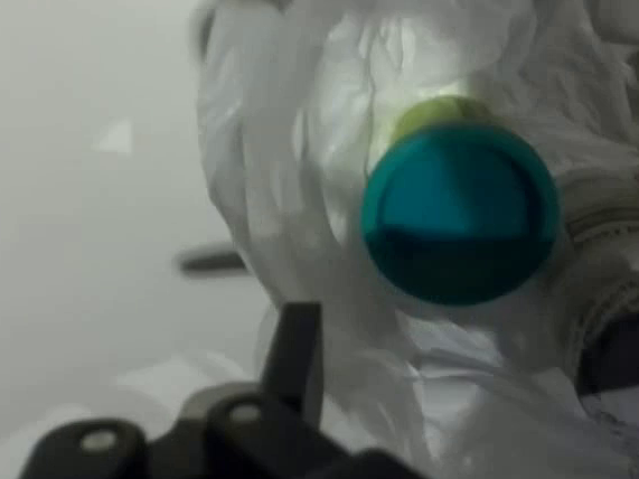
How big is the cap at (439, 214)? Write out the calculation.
Actual span ≈ 5.0 cm
Opposite edges: (362, 214), (558, 214)
Span in pixels = 558 − 362 = 196 px
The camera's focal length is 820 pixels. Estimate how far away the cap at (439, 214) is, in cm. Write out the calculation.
Depth = focal length × actual span / span in pixels = 820 × 5.0 / 196 = 20.9 cm
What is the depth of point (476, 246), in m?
0.22
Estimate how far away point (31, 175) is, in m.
0.27
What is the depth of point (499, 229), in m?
0.21
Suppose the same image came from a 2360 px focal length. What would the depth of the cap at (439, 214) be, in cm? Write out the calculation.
Depth = focal length × actual span / span in pixels = 2360 × 5.0 / 196 = 60.2 cm
